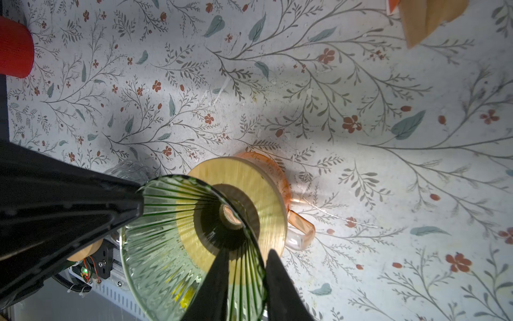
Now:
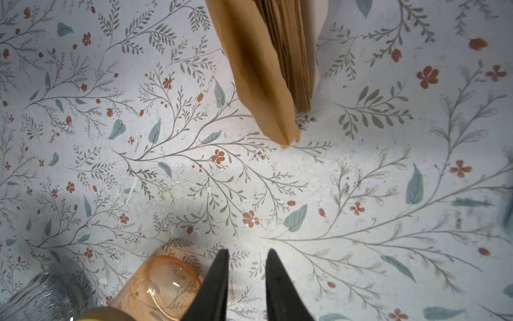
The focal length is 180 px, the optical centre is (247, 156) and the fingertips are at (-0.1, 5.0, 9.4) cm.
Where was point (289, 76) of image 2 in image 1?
out of view
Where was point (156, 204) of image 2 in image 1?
[246, 106]
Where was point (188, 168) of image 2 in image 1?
[288, 68]
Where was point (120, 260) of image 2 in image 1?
[198, 159]
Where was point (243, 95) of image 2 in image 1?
out of view
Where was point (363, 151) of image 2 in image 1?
out of view
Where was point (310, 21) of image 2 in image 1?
out of view
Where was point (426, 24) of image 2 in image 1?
out of view
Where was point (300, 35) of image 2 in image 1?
out of view
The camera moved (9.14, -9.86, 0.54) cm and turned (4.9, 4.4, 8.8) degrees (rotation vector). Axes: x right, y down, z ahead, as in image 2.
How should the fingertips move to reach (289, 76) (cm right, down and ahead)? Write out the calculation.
Same point in image 1: out of view, so can't triangulate
Estimated depth ≈ 14.1 cm
Right of the camera ≈ 3.3 cm
Down from the camera ≈ -5.9 cm
From the fingertips = (right, down, depth) - fingertips = (3.3, -5.9, 14.1) - (-0.1, 5.0, 9.4) = (3.4, -10.9, 4.7) cm
Between the fingers? no
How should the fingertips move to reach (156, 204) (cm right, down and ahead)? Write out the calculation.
Same point in image 1: (246, 106)
Lens distortion: small, but non-square pixels can throw off triangulation
Estimated depth ≈ 23.5 cm
Right of the camera ≈ -11.9 cm
Down from the camera ≈ 5.9 cm
From the fingertips = (right, down, depth) - fingertips = (-11.9, 5.9, 23.5) - (-0.1, 5.0, 9.4) = (-11.8, 0.9, 14.1) cm
Between the fingers? no
